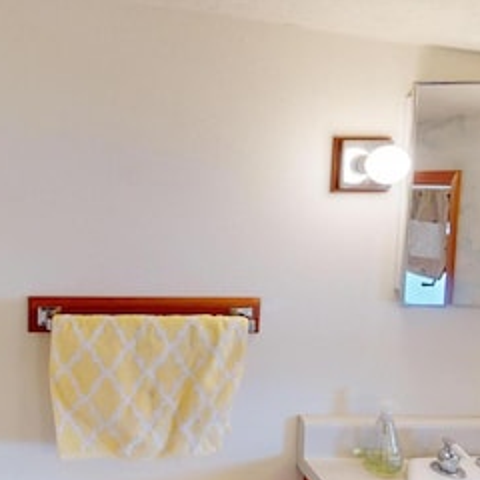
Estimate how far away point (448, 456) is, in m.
1.792
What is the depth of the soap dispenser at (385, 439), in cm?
183.8
